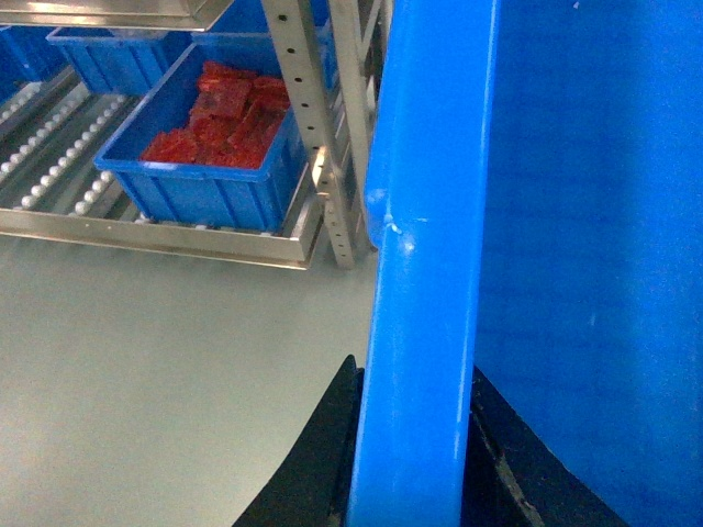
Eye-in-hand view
Q: camera to the shallow blue tray at (203, 177) distance pls
Report lengths in centimetres. Round it. Digits only.
A: 88
Q: Work out how much farther the spot at pixel (529, 213) lies from the camera than the spot at pixel (414, 86) does. Report lengths in centimetres. Round it. Digits only.
A: 15
Q: I'd like to know the distance between the shallow blue tray at (203, 177) and the box at (422, 276). Report lengths in centimetres. Round it. Digits only.
A: 89
Q: Say the depth of the spot at pixel (534, 490). Report lengths in centimetres. Round it. Digits only.
A: 6
